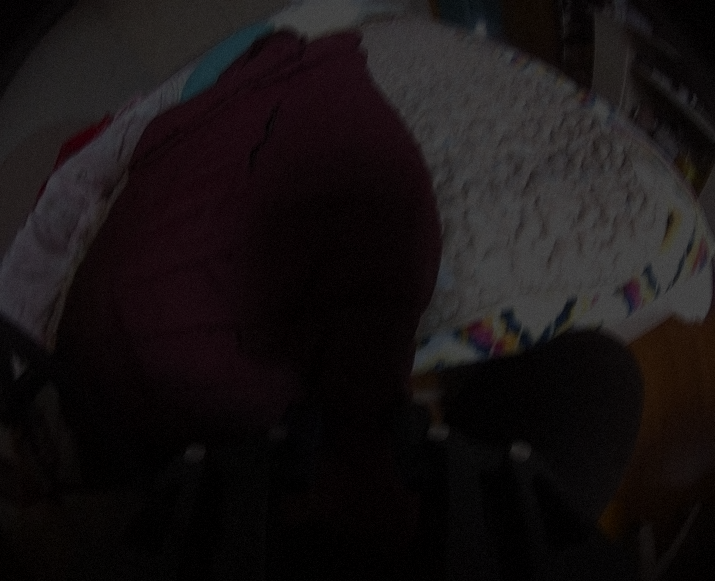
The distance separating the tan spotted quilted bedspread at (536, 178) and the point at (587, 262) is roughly 10.7 cm.
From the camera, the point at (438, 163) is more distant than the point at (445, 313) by 5.5 cm.
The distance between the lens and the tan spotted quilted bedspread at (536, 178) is 22.2 cm.
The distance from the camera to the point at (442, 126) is 28.7 cm.
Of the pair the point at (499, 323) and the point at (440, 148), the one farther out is the point at (440, 148).
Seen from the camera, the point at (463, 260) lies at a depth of 21.5 cm.
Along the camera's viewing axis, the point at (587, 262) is 18.3 cm out.
